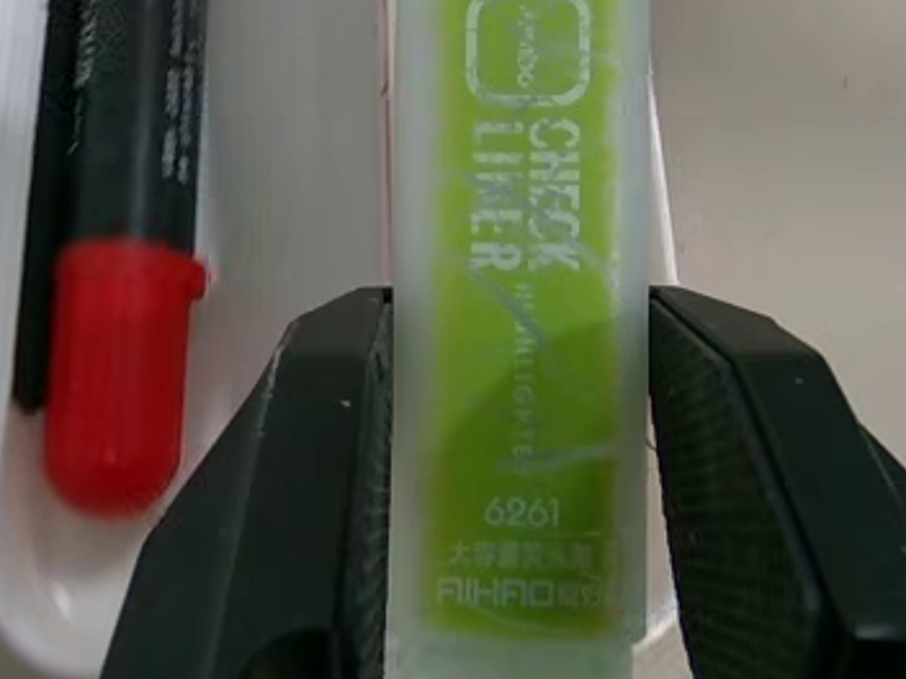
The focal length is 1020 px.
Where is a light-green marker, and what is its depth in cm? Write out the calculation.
Position in the image: (528, 140)
Edge pixels: (394, 162), (649, 163)
Size in the image = √((649 − 394)² + (163 − 162)²) = 255 px
Real size ≈ 2.4 cm
Depth = focal length × real size ÷ size in the image = 1020 × 2.4 ÷ 255 = 9.6 cm
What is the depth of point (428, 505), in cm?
9.8
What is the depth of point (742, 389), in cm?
7.4
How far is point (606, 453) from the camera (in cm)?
9.4
